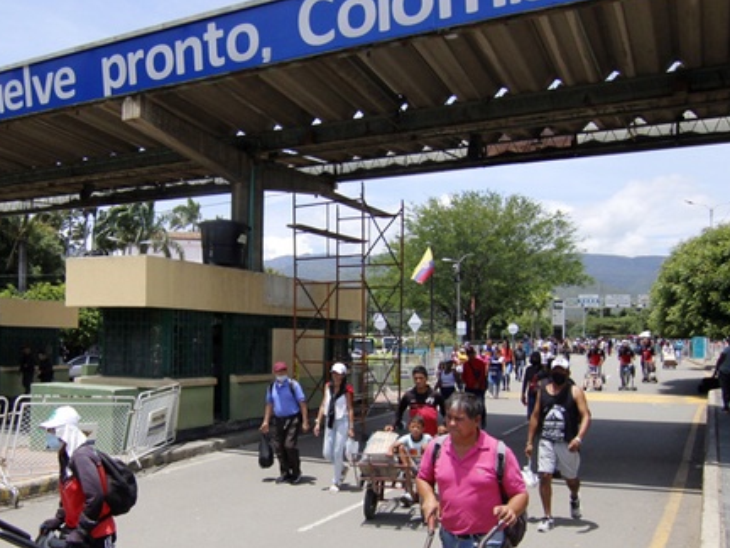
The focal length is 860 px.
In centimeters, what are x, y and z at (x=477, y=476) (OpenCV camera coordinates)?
(60, 110, 481)

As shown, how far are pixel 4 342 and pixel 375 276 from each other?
170 ft

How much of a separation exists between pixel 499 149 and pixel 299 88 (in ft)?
16.9

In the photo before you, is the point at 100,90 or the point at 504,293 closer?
the point at 100,90

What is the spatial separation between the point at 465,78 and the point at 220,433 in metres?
7.59

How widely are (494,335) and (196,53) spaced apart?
61.9m

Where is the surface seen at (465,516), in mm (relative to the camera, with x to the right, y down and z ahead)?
(533, 1315, 4792)

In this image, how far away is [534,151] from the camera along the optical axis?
17.6 meters

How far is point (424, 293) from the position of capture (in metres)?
62.0

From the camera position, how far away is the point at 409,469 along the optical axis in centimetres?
910

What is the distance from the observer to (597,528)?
351 inches

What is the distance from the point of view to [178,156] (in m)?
18.0

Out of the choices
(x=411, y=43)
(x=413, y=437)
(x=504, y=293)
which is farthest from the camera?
(x=504, y=293)

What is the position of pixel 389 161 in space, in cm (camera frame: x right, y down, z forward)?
(52, -257, 1974)

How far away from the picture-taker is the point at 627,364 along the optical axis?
3174 centimetres

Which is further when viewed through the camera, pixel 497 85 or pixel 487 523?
pixel 497 85

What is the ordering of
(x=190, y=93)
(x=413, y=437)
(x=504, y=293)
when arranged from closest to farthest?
(x=413, y=437)
(x=190, y=93)
(x=504, y=293)

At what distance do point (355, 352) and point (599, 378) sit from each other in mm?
11943

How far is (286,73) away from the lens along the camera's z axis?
13660 mm

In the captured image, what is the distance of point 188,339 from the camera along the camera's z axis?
1560 cm

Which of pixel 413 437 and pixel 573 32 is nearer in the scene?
pixel 413 437

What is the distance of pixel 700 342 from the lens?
63194 mm

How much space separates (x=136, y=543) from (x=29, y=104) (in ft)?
30.7
